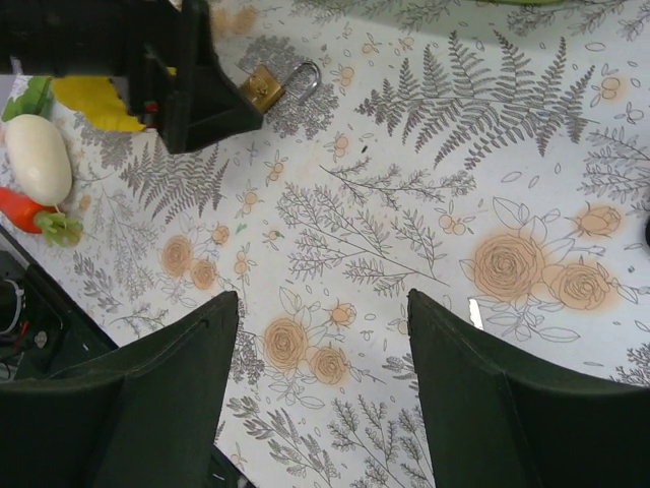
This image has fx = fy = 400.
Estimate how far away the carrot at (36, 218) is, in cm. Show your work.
Actual size: about 3.7 cm
Edges: (30, 233), (43, 205)
Apparent size = sqrt((43 - 30)^2 + (233 - 205)^2) = 31 px
Depth = focal length * actual size / apparent size = 400 * 3.7 / 31 = 47.7 cm
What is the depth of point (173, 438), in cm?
8.7
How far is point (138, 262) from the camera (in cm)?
40.7
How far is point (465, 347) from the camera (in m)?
0.091
